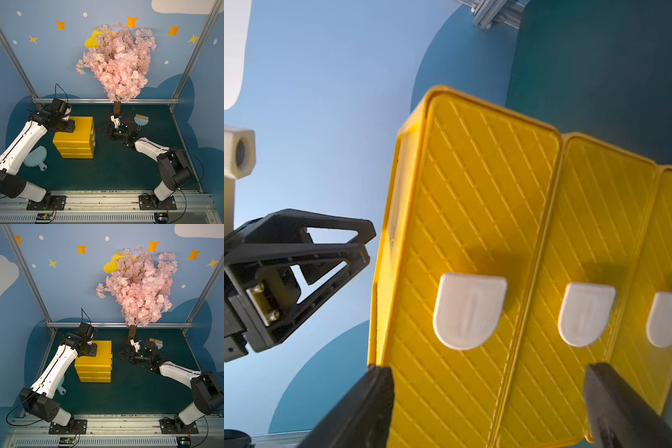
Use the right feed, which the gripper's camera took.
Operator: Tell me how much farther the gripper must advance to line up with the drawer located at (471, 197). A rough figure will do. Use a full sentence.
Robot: The forward distance from the fingertips along the gripper's pointing direction to the drawer located at (471, 197) is 7cm.
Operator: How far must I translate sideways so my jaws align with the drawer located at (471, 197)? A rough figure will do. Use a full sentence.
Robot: Seen from the wrist camera, the drawer located at (471, 197) is offset from the fingertips by 1cm to the left.
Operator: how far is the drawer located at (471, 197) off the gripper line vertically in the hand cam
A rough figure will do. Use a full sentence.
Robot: In the gripper's own frame, the drawer located at (471, 197)'s up/down displacement from the approach line is 4cm up.
